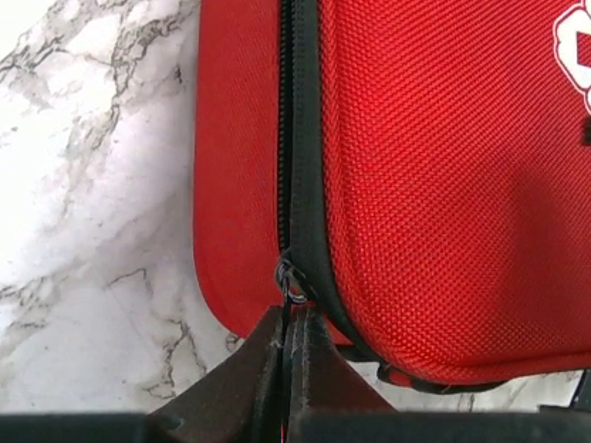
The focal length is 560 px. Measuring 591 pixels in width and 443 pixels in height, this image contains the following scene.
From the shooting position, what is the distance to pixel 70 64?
222mm

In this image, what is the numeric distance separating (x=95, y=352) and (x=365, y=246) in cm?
12.7

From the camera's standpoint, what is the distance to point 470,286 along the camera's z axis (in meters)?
0.153

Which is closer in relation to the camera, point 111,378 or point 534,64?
point 534,64

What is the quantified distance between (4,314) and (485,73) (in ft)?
0.603

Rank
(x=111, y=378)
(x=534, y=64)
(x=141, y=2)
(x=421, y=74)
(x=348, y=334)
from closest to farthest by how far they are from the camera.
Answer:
(x=348, y=334) < (x=421, y=74) < (x=534, y=64) < (x=111, y=378) < (x=141, y=2)

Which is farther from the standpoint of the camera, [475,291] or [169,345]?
[169,345]

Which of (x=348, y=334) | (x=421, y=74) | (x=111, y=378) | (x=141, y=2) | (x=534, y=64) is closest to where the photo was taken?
(x=348, y=334)

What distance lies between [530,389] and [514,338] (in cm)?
17.9

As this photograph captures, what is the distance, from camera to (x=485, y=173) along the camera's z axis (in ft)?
0.538

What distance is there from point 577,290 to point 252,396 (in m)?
0.130

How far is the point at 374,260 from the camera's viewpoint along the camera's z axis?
13.9 centimetres

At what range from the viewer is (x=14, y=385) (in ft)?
0.655

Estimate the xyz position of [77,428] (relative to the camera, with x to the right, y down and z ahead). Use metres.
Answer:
(-0.013, 0.013, 0.034)

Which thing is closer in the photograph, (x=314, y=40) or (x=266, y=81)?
(x=314, y=40)

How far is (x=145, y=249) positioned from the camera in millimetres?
226

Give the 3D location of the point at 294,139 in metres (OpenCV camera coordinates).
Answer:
(0.000, -0.022, 0.149)

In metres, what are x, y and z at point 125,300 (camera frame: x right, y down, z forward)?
(-0.067, 0.031, 0.220)

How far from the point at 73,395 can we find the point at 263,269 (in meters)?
0.097

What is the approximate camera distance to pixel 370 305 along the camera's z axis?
13.6cm

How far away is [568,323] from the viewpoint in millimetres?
168

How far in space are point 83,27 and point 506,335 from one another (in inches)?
7.62

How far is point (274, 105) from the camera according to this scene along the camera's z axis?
0.538 ft
